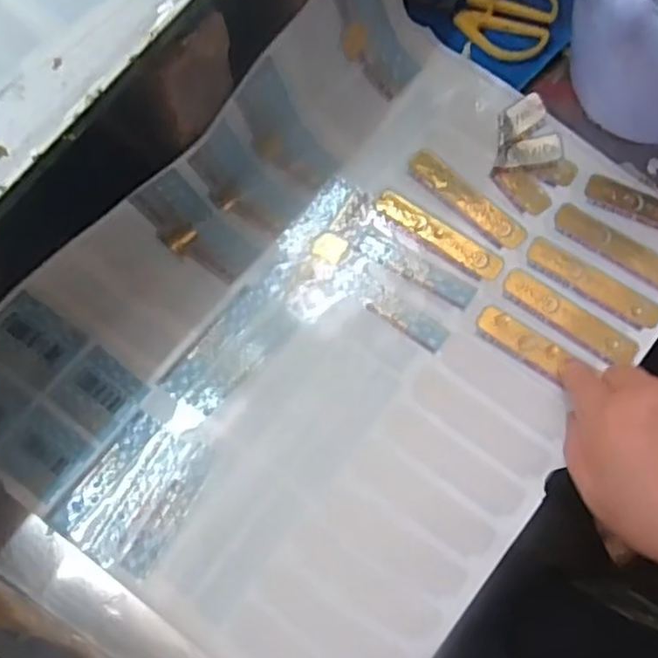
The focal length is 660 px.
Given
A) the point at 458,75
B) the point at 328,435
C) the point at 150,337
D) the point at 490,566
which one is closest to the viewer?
the point at 490,566

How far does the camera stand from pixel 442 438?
38.8 centimetres

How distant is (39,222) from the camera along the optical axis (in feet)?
1.49

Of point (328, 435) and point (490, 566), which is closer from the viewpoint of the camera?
point (490, 566)

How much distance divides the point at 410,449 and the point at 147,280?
0.669 ft

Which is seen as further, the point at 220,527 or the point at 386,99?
the point at 386,99

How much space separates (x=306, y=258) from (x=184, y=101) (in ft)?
0.36

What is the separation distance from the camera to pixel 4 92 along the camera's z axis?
1.157ft

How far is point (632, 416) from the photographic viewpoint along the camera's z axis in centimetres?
31.7

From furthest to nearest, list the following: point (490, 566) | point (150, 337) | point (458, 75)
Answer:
point (458, 75), point (150, 337), point (490, 566)

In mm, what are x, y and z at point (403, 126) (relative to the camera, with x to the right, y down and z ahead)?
(54, -131, 481)

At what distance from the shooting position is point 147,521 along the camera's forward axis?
0.39 meters

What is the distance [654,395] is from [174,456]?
273 mm

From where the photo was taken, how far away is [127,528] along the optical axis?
0.39m

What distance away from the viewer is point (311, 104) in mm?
463

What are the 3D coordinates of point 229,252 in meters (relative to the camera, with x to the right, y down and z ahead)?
(-0.062, -0.044, 0.456)

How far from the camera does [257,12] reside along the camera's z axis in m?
0.40

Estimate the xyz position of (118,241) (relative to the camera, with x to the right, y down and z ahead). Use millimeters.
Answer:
(-129, -49, 452)

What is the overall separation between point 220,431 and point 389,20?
0.29 metres

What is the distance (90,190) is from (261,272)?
0.416ft

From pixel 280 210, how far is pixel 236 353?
0.338 feet

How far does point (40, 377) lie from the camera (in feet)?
1.43

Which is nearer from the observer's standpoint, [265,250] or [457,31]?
[265,250]
